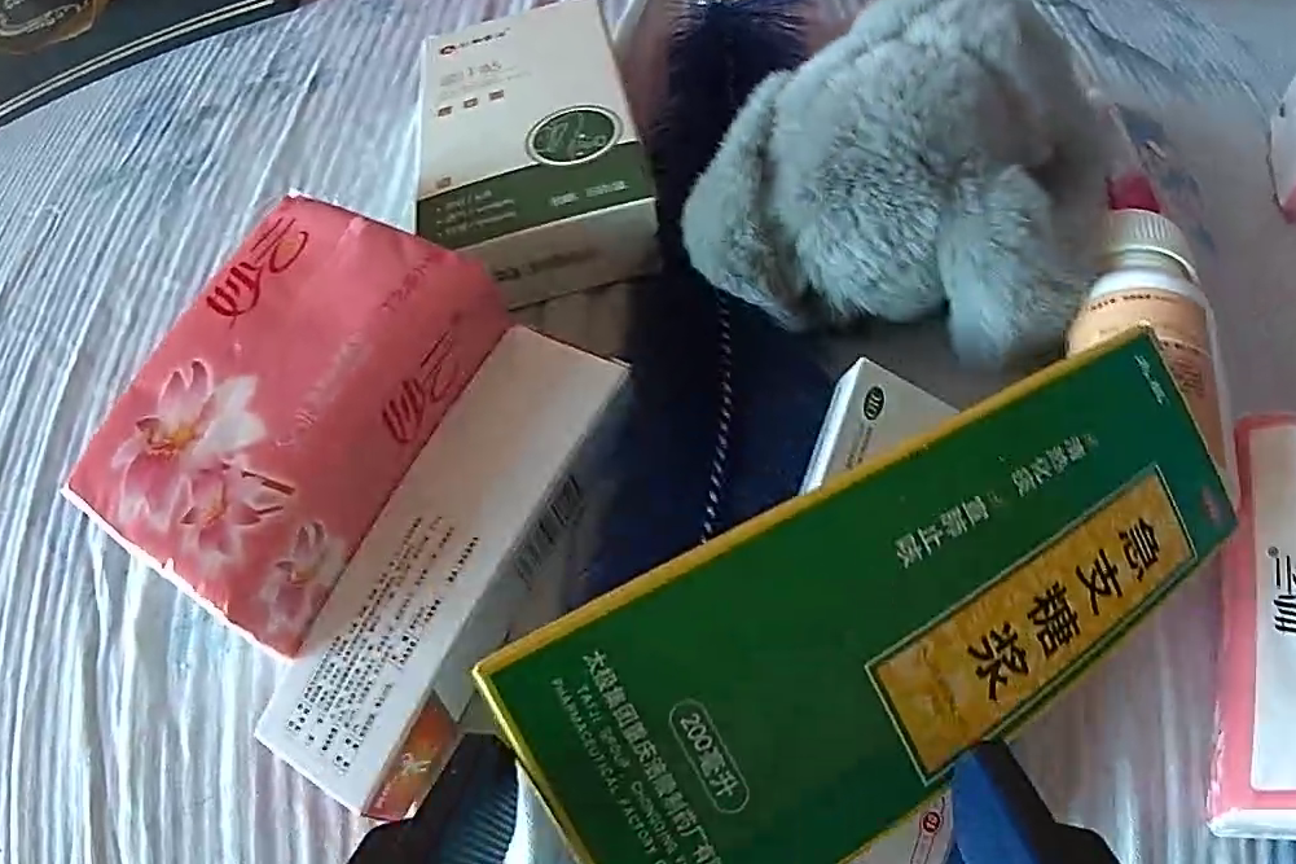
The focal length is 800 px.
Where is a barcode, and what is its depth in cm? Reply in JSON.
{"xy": [562, 512], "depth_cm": 20.1}
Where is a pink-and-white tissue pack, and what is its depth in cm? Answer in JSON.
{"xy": [295, 389], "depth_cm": 17.4}
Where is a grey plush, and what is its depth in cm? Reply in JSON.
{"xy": [928, 166], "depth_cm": 18.5}
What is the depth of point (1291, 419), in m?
0.198
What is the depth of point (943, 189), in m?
0.188
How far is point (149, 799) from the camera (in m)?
0.178
